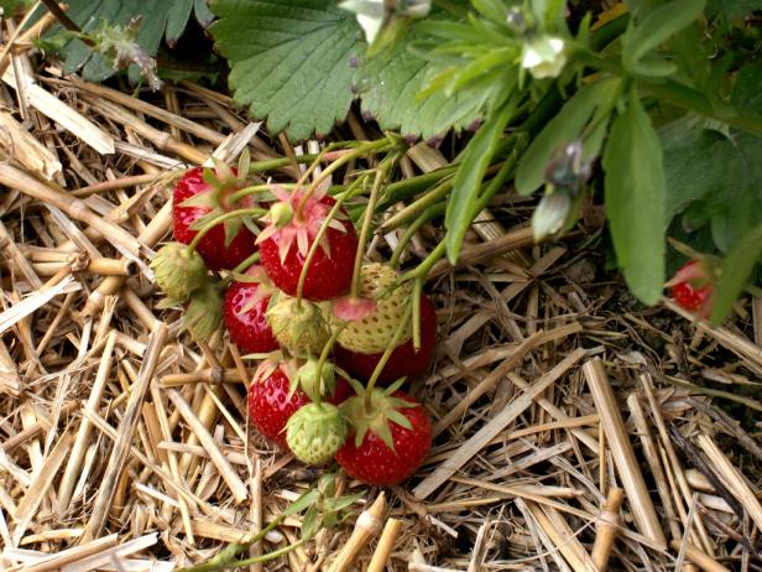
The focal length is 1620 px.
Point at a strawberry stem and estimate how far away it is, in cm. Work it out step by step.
Pixel: (364, 234)
Endpoints: (351, 296), (379, 169)
Span in pixels = √((379 - 351)² + (296 - 169)²) = 130 px
Actual span ≈ 4.0 cm
Depth = focal length × actual span / span in pixels = 1620 × 4.0 / 130 = 49.8 cm
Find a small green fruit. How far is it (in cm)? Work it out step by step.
Pixel: (316, 432)
Endpoints: (296, 456), (338, 407)
Span in pixels = √((338 - 296)² + (456 - 407)²) = 65 px
Actual span ≈ 2.0 cm
Depth = focal length × actual span / span in pixels = 1620 × 2.0 / 65 = 49.8 cm
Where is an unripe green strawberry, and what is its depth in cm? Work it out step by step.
Pixel: (379, 317)
Endpoints: (365, 353), (391, 268)
Span in pixels = √((391 - 365)² + (353 - 268)²) = 89 px
Actual span ≈ 2.8 cm
Depth = focal length × actual span / span in pixels = 1620 × 2.8 / 89 = 51.0 cm
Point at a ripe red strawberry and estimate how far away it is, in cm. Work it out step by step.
Pixel: (299, 242)
Endpoints: (281, 187), (332, 297)
Span in pixels = √((332 - 281)² + (297 - 187)²) = 121 px
Actual span ≈ 3.7 cm
Depth = focal length × actual span / span in pixels = 1620 × 3.7 / 121 = 49.5 cm
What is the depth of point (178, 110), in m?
0.61
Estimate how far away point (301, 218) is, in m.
0.49
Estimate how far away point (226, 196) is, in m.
0.53
